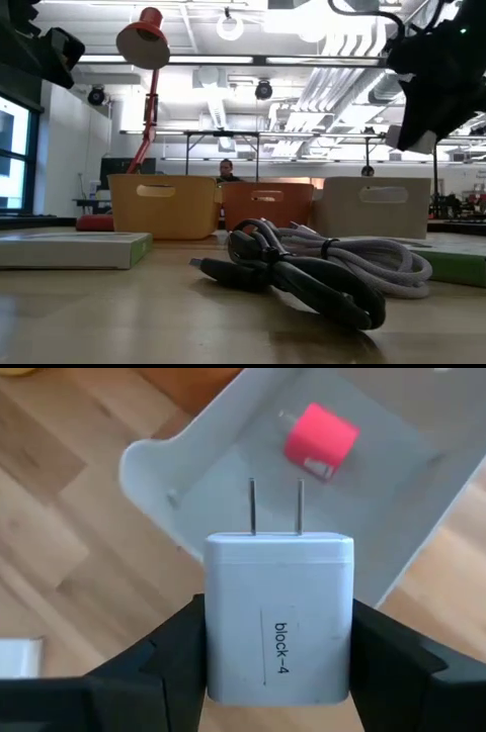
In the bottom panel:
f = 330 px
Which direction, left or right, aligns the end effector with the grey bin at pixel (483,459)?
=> right
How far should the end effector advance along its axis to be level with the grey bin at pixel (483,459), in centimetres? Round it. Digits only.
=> 7
